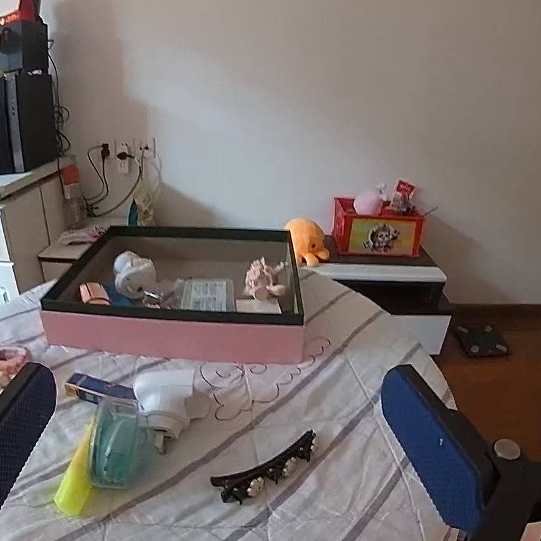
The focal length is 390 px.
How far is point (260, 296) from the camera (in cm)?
43.9
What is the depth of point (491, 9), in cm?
112.1
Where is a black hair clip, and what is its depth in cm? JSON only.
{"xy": [242, 484], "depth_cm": 24.4}
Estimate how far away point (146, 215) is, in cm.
150.6
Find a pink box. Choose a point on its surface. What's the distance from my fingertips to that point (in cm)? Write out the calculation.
Where the fingertips would meet: pixel (218, 365), depth: about 12.9 cm
Pink box: pixel (122, 327), depth: about 39.1 cm
Ahead = object depth - fingertip depth = 39.1 - 12.9 = 26.2 cm
Right of the fingertips: about -9.7 cm
Down from the fingertips: about 3.6 cm
Straight-line distance = sqrt(ahead^2 + right^2 + down^2) = sqrt(26.2^2 + (-9.7)^2 + 3.6^2) = 28.2 cm
